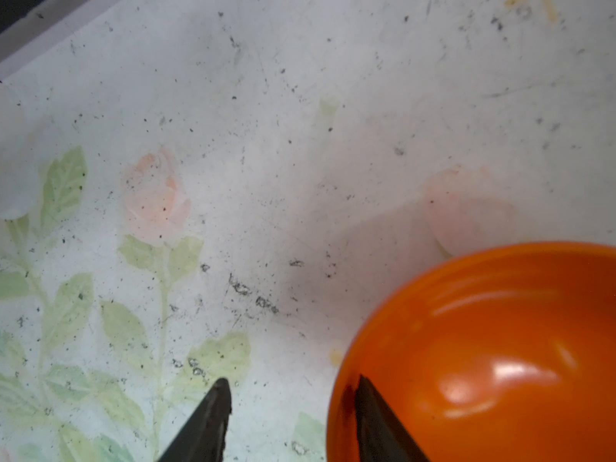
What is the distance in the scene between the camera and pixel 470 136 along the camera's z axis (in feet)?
0.398

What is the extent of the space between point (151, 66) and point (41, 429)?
22.9 centimetres

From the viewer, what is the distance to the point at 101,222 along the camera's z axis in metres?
0.146

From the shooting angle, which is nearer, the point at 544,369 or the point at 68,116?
the point at 544,369

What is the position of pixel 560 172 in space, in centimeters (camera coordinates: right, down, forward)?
(10.5, -2.3, 11.7)

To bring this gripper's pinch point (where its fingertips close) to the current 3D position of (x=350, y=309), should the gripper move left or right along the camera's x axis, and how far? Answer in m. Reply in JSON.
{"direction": "right", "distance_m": 0.028}

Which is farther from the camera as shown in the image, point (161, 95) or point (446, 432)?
point (161, 95)

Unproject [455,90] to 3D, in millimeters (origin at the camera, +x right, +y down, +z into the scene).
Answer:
(64, -57, 122)

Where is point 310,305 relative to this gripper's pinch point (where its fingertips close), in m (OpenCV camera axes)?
(0.008, -0.019, 0.040)

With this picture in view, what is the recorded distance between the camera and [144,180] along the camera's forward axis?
5.58 inches

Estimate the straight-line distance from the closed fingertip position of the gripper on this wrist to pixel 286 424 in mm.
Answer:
59

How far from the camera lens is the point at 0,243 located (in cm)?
15.6

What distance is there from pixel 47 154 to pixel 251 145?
0.429ft

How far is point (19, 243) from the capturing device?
0.505 ft

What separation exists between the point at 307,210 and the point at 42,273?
0.173 metres

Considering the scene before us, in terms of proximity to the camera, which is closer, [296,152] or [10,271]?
[296,152]

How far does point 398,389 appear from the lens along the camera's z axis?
105 millimetres

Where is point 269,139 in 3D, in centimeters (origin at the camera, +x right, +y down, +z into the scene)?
(-2.0, -4.3, 13.3)

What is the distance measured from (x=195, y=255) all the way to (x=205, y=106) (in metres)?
0.074

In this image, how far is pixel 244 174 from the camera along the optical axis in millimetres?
135

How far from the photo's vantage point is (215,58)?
13.6 centimetres

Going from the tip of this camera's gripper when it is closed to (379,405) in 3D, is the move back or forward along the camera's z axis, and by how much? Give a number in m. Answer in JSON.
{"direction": "back", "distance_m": 0.019}

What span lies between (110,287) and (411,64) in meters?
0.195

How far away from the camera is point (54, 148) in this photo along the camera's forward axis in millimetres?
149

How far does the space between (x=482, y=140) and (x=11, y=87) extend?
0.870ft
